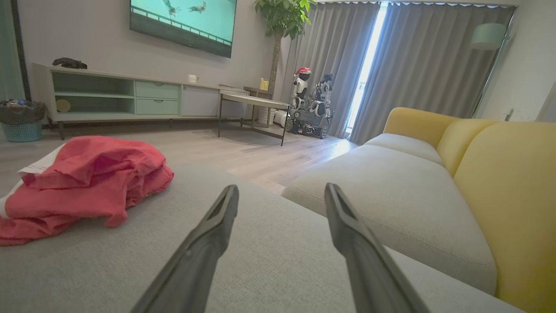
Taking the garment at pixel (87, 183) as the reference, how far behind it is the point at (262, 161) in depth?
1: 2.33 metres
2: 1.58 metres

2

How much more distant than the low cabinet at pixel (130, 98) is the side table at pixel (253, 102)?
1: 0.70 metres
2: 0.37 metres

2

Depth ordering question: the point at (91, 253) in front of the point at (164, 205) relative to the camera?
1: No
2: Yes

2

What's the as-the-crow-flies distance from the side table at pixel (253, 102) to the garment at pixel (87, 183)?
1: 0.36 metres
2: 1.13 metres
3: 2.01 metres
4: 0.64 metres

3

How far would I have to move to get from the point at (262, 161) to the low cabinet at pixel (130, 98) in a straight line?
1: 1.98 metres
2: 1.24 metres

2

